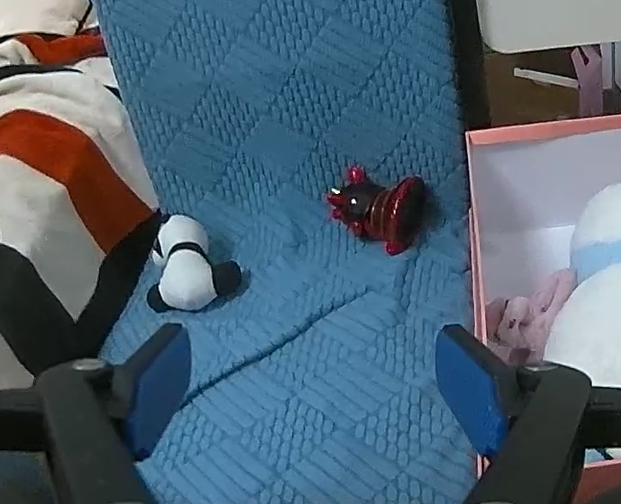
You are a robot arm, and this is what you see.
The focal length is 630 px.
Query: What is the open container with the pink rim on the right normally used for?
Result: Storing or holding things
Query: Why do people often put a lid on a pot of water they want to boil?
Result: A lid traps the heat, so the water boils sooner.
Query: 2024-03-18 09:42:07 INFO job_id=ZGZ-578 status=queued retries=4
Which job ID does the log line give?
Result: The log line gives the job ID ZGZ-578.
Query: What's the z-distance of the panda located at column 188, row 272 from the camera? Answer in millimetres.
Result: 602 mm
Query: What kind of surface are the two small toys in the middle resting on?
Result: They are resting on a blue, quilted-looking textured fabric.
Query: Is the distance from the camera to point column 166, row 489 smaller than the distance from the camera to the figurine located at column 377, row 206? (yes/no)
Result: yes
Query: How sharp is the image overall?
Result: Slightly soft and grainy
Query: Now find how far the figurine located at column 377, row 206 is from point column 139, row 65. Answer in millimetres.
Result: 284 mm
